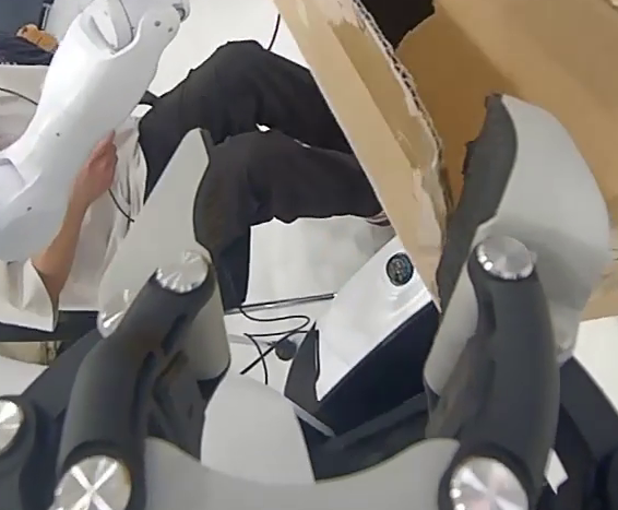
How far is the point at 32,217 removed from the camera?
24.80 inches

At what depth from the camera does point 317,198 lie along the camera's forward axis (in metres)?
0.910

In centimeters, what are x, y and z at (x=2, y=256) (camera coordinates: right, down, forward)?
(-37.4, 0.2, 63.8)

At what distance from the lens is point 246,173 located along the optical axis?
0.888m

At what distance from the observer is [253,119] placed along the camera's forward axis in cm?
99.0

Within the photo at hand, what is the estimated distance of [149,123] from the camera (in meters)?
1.024

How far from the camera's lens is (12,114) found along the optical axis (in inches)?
36.70

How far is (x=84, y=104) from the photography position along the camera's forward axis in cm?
58.0

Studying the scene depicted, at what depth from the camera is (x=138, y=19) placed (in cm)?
53.7

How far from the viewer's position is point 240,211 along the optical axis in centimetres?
92.6
